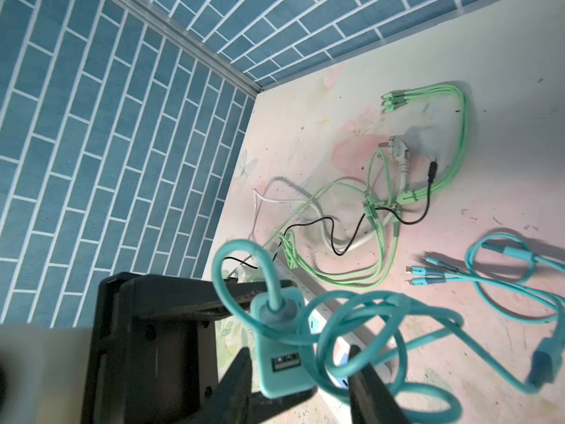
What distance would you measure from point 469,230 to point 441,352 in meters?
0.12

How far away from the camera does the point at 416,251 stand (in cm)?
27.9

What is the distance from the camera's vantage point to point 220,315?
0.16 metres

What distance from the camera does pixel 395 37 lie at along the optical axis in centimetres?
39.6

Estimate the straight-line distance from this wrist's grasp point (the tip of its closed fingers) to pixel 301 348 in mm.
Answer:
8

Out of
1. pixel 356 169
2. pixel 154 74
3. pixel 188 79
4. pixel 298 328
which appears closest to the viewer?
pixel 298 328

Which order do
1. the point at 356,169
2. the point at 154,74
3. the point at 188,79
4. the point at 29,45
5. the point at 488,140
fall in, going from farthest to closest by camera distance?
the point at 188,79 > the point at 154,74 > the point at 29,45 > the point at 356,169 > the point at 488,140

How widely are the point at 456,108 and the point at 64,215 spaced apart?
0.78 metres

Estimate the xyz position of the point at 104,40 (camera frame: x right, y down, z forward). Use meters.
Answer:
(-0.398, -0.360, 0.576)

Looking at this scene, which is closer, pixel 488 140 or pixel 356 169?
pixel 488 140

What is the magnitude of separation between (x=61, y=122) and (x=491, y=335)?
80.8cm

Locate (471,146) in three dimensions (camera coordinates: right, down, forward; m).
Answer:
(0.216, -0.069, 0.262)

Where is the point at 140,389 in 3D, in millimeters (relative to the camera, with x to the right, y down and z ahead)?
(-66, 77, 111)

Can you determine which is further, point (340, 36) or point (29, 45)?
point (29, 45)

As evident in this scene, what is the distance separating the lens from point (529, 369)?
184mm

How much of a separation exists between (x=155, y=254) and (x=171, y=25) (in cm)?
55.8

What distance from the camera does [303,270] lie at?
414mm

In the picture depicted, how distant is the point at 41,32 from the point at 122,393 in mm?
712

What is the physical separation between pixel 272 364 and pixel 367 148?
34.5 cm

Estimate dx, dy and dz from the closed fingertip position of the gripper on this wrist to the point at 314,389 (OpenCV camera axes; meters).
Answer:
(0.010, 0.020, 0.011)

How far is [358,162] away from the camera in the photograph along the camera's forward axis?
1.251 ft

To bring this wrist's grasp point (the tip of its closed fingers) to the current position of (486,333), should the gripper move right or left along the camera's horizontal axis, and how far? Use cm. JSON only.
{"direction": "right", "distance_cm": 19.0}

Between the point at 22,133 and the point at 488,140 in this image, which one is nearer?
the point at 488,140

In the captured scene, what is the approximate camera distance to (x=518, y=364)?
0.19 meters

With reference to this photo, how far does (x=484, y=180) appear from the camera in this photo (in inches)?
9.63

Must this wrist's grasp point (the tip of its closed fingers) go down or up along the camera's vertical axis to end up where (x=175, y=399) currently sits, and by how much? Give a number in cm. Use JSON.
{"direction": "down", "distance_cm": 4.1}

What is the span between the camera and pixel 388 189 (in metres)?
0.32
